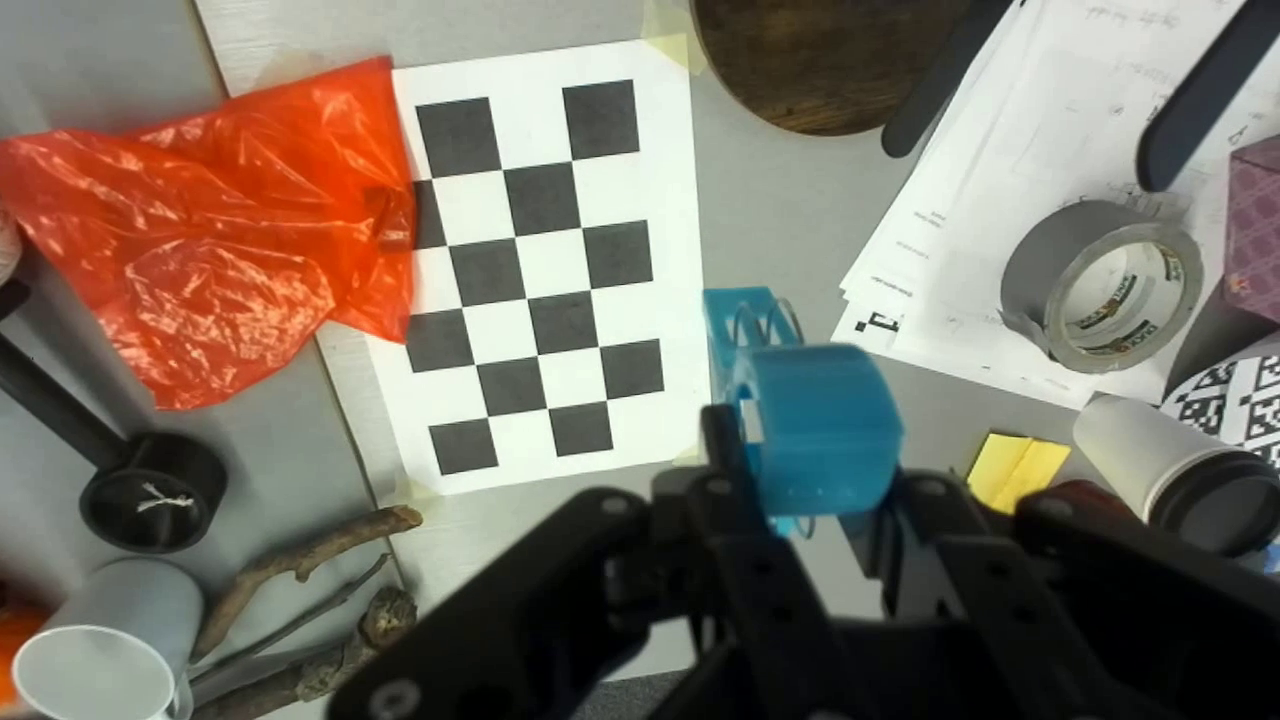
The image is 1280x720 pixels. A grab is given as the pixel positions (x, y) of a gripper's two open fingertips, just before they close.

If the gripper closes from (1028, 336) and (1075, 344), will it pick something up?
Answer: No

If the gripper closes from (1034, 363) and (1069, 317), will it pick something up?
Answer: Yes

